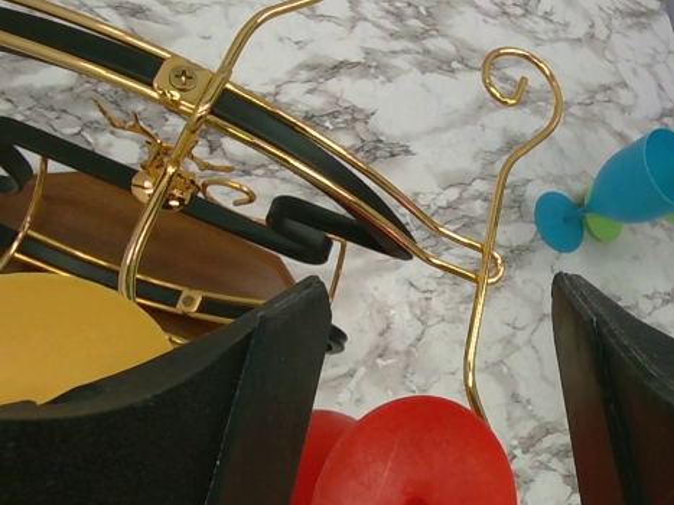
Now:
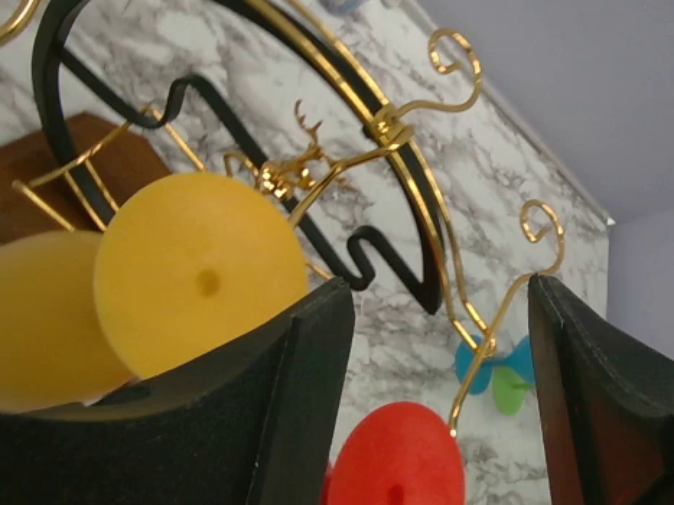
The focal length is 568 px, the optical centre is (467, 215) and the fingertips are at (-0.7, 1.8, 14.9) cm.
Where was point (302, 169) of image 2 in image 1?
[165, 167]
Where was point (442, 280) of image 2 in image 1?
[394, 236]
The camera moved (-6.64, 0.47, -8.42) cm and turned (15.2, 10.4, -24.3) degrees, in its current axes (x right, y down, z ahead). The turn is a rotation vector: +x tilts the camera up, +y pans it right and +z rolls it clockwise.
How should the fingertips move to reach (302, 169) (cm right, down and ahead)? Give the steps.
In image 1: (165, 167)
Lens distortion: small
Corrected for the turn = (165, 167) rotated by (-15.2, -10.4, 24.3) degrees = (48, 161)
Parallax in x = 48 - 302 = -254 px
Pixels from centre = 48 - 467 = -419 px
Depth = (focal length * move right - pixels from centre * move ahead) / parallax = (568 * (-6.64) - (-419) * (-8.42)) / (-254) = (-3771.52 - 3527.98) / (-254) = -7299.5 / (-254) = 28.7 cm
Right of the camera = (x - centre x) * depth / focal length = (302 - 467) * 28.7 / 568 = -8.3 cm
Down from the camera = (y - centre y) * depth / focal length = (169 - 215) * 28.7 / 568 = -2.3 cm
Offset = (right, down, depth) - fingertips = (-8.3, -2.3, 28.7) - (-0.7, 1.8, 14.9) = (-7.6, -4.1, 13.8) cm
Between the fingers? no
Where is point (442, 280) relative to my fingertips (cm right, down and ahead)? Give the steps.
In image 1: (394, 236)
Lens distortion: small
Corrected for the turn = (394, 236) rotated by (-15.2, -10.4, 24.3) degrees = (247, 334)
Parallax in x = 247 - 442 = -195 px
Pixels from centre = 247 - 467 = -220 px
Depth = (focal length * move right - pixels from centre * move ahead) / parallax = (568 * (-6.64) - (-220) * (-8.42)) / (-195) = (-3771.52 - 1852.4) / (-195) = -5623.92 / (-195) = 28.8 cm
Right of the camera = (x - centre x) * depth / focal length = (442 - 467) * 28.8 / 568 = -1.3 cm
Down from the camera = (y - centre y) * depth / focal length = (280 - 215) * 28.8 / 568 = 3.3 cm
Offset = (right, down, depth) - fingertips = (-1.3, 3.3, 28.8) - (-0.7, 1.8, 14.9) = (-0.6, 1.5, 13.9) cm
Between the fingers? no
